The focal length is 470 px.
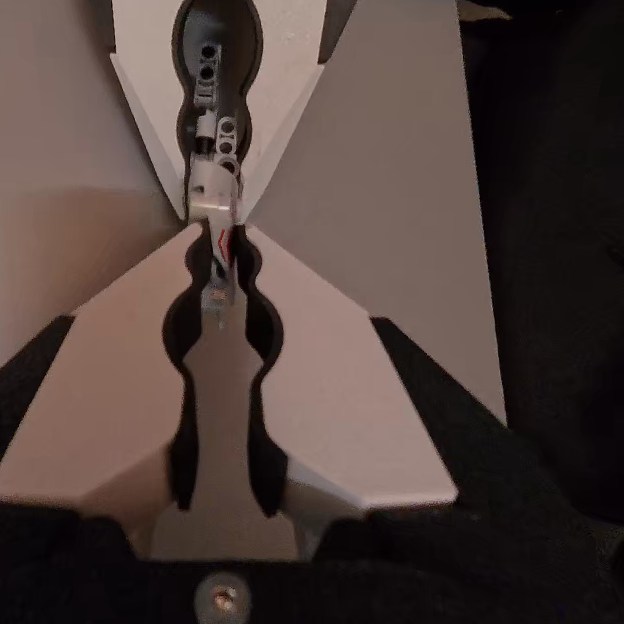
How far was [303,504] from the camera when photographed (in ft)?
0.240

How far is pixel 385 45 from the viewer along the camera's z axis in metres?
0.270

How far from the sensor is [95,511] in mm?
61

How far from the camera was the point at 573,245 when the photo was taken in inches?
12.03

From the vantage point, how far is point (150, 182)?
0.180 m

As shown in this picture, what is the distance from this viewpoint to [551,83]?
30.1 centimetres

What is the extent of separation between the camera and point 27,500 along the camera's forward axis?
59 mm

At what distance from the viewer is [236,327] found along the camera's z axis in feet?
0.666

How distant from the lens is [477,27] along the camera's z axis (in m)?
0.339
